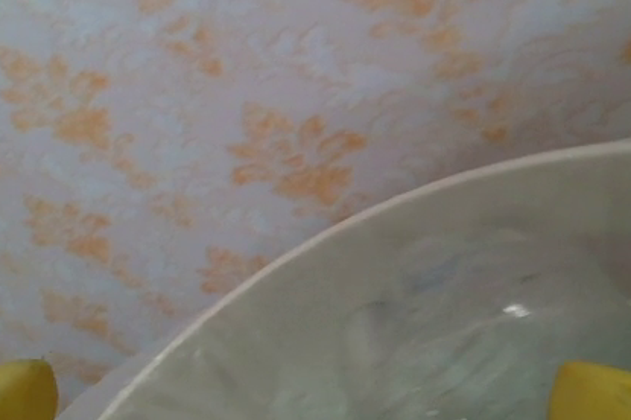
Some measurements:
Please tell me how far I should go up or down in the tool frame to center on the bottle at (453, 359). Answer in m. It's 0.061 m down in the gripper's frame.
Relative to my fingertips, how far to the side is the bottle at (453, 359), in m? About 0.046 m right, I think.
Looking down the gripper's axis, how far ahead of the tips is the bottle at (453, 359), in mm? 69 mm in the pointing direction.
